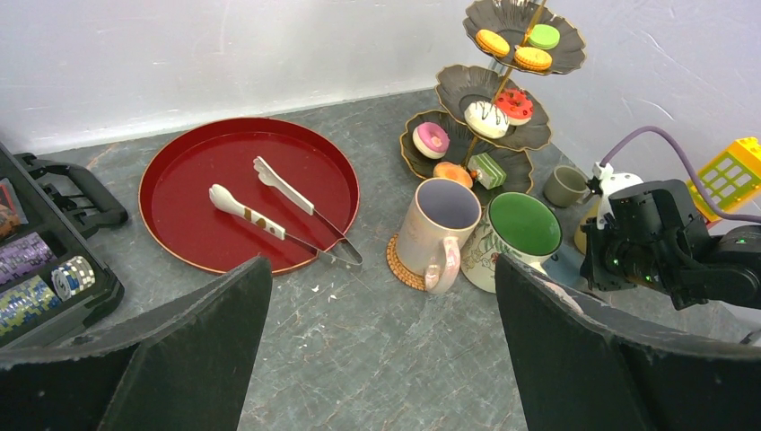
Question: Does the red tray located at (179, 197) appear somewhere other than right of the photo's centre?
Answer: Yes

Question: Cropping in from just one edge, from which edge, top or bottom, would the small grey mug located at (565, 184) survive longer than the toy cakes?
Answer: Top

